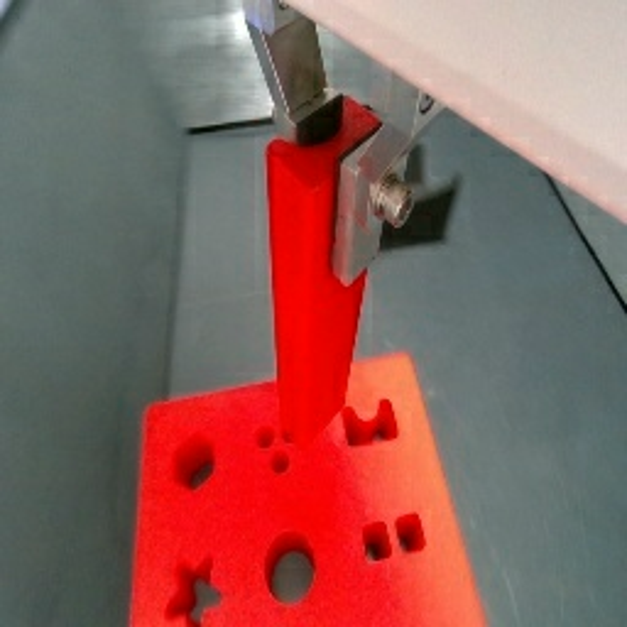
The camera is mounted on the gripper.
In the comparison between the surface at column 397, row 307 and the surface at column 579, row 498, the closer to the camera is the surface at column 579, row 498.
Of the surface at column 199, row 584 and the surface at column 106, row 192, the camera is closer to the surface at column 199, row 584.
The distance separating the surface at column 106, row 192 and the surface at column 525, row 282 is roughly 48 cm.
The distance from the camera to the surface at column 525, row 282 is 44 cm.
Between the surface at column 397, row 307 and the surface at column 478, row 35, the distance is 37 cm.
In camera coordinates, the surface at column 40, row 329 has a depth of 31 cm.
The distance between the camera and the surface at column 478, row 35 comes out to 6 cm.
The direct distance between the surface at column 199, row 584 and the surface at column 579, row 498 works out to 32 cm.
